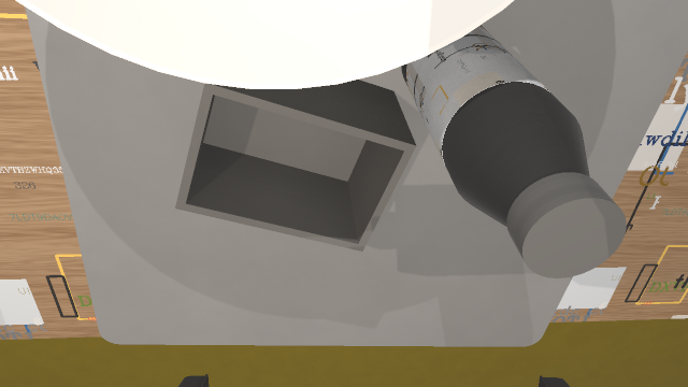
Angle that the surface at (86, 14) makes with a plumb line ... 24 deg
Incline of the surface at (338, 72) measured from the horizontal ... 65 deg
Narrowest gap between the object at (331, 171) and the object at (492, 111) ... 0.8 centimeters
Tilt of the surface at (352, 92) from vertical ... 0 deg
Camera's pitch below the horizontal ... 55 deg
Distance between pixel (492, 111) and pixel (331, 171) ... 13.9 centimeters
